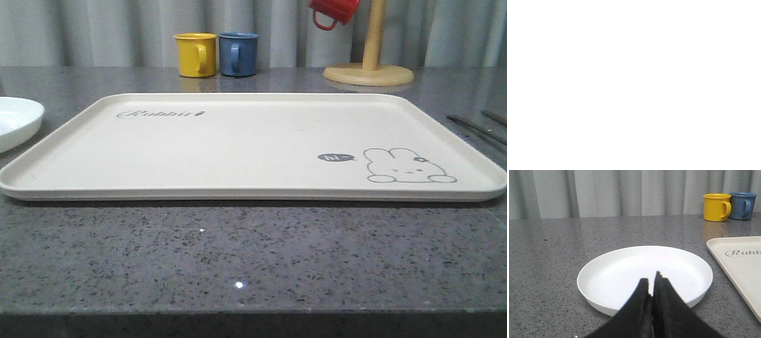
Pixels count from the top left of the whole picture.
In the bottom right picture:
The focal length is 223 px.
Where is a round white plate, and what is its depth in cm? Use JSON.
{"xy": [645, 273], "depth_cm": 35.3}
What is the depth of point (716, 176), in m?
0.71
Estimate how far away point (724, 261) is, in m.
0.38
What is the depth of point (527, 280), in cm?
34.1
